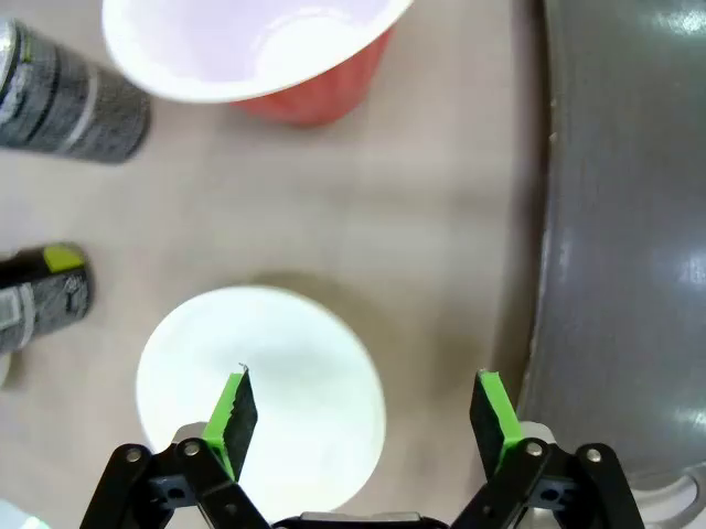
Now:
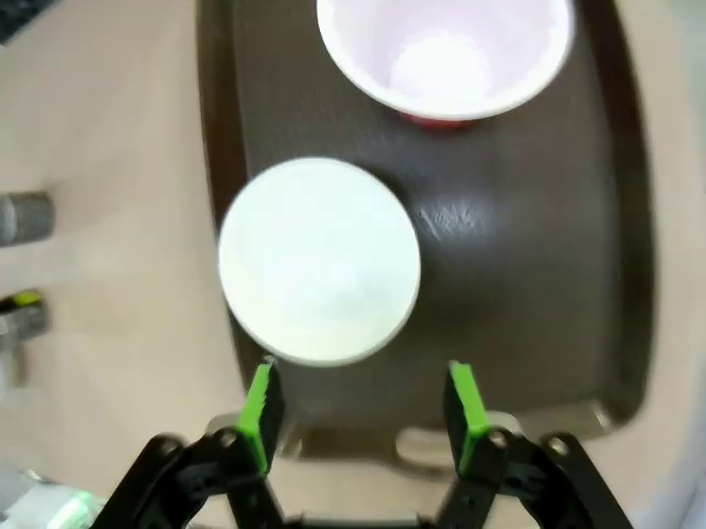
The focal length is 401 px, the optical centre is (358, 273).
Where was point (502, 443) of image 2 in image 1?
on the gripper
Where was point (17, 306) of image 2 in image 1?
[44, 272]
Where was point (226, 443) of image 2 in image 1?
on the gripper
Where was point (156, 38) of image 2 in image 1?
out of view
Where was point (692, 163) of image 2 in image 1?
out of view
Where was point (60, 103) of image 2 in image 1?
out of view
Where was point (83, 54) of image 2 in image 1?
out of view
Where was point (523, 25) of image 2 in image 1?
out of view
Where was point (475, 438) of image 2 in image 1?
on the gripper
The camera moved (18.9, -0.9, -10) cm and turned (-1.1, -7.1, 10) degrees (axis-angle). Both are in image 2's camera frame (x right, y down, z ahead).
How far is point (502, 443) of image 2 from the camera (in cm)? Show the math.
Same point in image 1: it moves with the camera, so can't triangulate
Depth by eye ≈ 9.3 cm
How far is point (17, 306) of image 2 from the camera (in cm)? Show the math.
Same point in image 1: (44, 272)
Lens distortion: too large to triangulate
Depth by eye ≈ 28.6 cm
